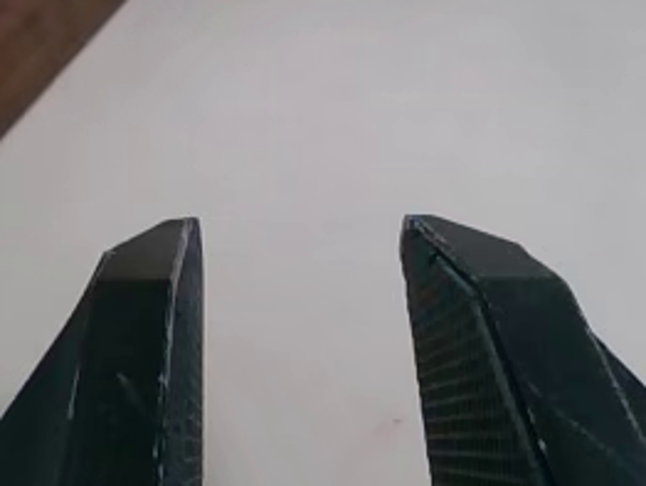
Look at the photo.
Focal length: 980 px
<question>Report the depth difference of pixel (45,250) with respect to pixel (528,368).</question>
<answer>around 8.4cm</answer>
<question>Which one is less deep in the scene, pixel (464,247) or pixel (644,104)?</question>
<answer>pixel (464,247)</answer>
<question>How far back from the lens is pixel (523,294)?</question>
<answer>around 8.2cm</answer>
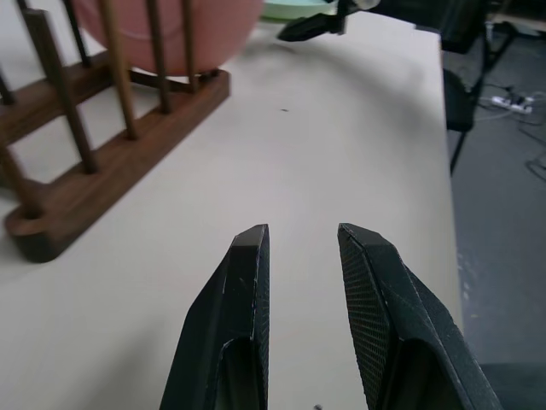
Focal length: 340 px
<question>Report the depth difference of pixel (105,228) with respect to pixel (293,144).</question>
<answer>around -7.8cm</answer>
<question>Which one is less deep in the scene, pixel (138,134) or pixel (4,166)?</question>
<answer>pixel (4,166)</answer>
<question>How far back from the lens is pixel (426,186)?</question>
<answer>around 23.9cm</answer>
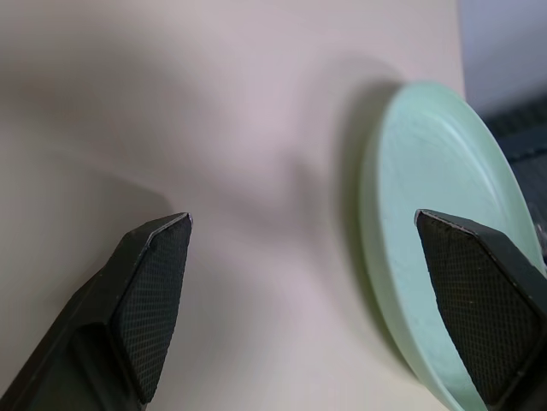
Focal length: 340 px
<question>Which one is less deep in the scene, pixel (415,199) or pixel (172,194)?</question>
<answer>pixel (172,194)</answer>
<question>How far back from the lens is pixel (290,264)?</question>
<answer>around 14.0cm</answer>
